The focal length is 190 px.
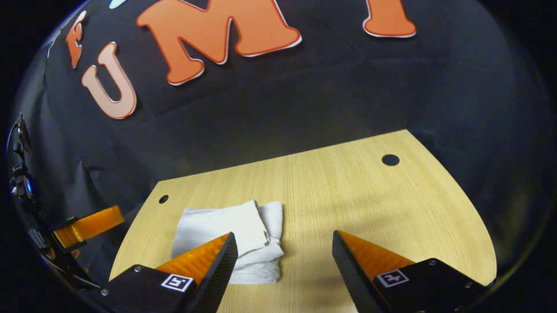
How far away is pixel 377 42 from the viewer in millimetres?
362

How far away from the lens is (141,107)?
470 mm

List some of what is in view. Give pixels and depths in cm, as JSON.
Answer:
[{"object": "white trousers", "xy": [232, 221], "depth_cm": 43.2}]

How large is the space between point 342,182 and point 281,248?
10.15 inches

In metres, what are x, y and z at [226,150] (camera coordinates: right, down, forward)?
(-0.186, -0.026, 0.643)

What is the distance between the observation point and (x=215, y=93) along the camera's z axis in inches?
18.91

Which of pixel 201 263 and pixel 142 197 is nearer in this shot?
pixel 201 263

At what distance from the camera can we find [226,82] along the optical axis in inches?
18.03

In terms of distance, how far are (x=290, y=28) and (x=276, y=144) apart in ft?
1.375

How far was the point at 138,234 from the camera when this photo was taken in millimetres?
525

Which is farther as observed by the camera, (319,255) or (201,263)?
(319,255)

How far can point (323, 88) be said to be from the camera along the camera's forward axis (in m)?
0.485

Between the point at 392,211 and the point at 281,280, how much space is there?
0.982ft

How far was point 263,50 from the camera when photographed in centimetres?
39.3

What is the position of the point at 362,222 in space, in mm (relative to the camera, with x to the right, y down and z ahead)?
(189, 167, 364)

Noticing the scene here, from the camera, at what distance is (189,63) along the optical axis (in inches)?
15.36

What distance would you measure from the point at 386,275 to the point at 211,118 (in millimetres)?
583
